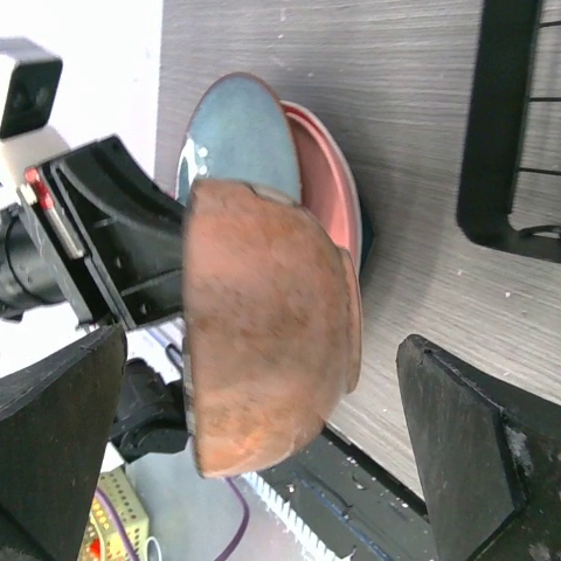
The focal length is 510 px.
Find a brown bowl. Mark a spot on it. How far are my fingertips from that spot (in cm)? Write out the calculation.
Where the fingertips would meet: at (258, 339), depth ≈ 14.9 cm
Brown bowl: at (271, 285), depth ≈ 16.9 cm
Forward = object depth - fingertip depth = 16.9 - 14.9 = 2.0 cm
Right of the fingertips ≈ 0.4 cm
Down from the fingertips ≈ -1.6 cm
Distance = √(forward² + right² + down²) = √(2.0² + 0.4² + (-1.6)²) = 2.6 cm
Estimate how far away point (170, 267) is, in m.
0.274
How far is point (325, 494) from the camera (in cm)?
46.4
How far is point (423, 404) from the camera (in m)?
0.123
